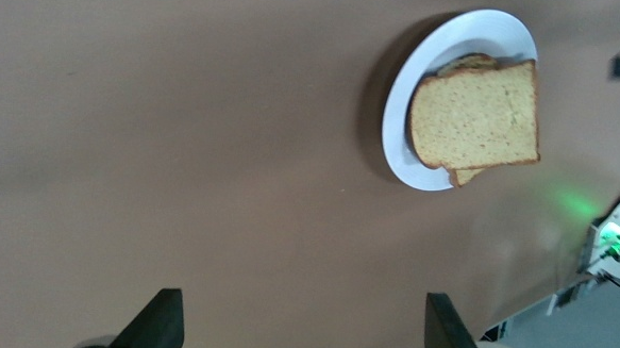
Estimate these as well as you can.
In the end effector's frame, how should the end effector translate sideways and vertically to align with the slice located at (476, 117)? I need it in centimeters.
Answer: 16.9 centimeters right, 8.2 centimeters up
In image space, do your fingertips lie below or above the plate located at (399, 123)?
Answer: below
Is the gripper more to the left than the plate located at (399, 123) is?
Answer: yes
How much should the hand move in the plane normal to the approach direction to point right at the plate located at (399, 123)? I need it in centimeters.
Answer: 8.4 centimeters right, 7.5 centimeters up
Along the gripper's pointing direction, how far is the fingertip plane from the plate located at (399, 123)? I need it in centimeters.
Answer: roughly 29.4 centimeters
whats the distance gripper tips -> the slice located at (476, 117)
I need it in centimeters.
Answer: roughly 34.9 centimeters
